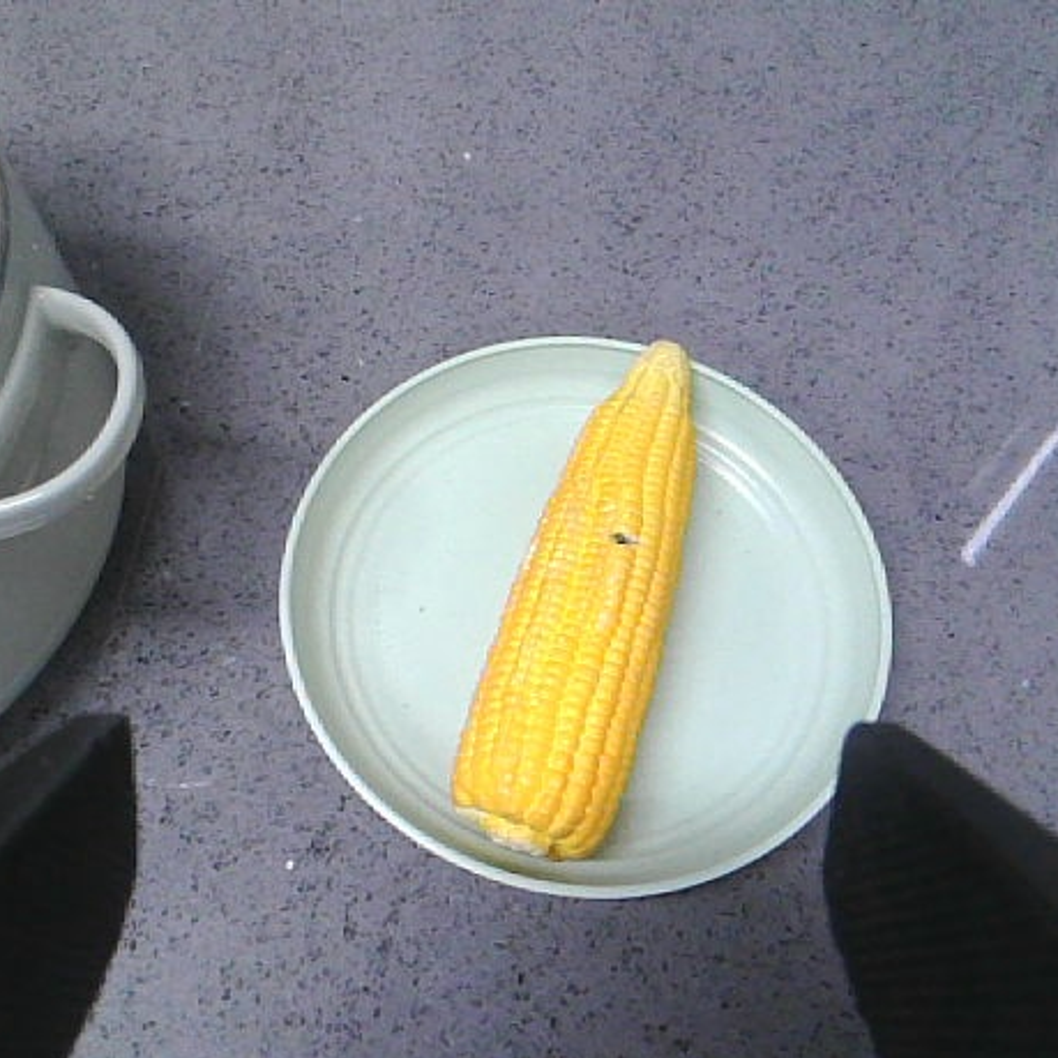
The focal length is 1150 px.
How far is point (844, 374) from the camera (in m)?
0.45
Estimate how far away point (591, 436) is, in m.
0.38
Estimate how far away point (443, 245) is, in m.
0.47
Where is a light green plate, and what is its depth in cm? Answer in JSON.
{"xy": [418, 512], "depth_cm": 39.6}
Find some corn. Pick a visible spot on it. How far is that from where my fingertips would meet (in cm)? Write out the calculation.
Where the fingertips would meet: at (494, 804), depth ≈ 12.0 cm
Corn: at (556, 713), depth ≈ 32.3 cm
Ahead = object depth − fingertip depth = 32.3 − 12.0 = 20.3 cm
Right of the fingertips ≈ 1.8 cm
Down from the fingertips ≈ 2.5 cm
Distance = √(ahead² + right² + down²) = √(20.3² + 1.8² + 2.5²) = 20.5 cm
